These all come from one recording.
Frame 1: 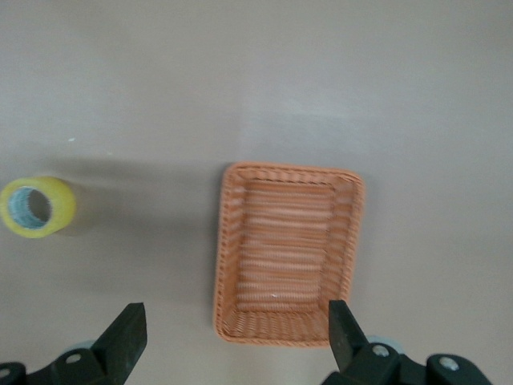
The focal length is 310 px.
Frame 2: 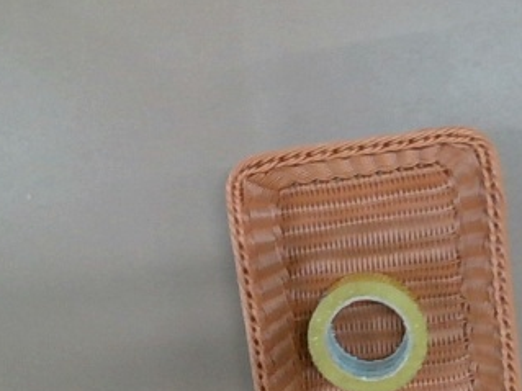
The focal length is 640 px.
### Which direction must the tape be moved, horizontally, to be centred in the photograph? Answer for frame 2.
left

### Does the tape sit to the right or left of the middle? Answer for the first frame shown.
left

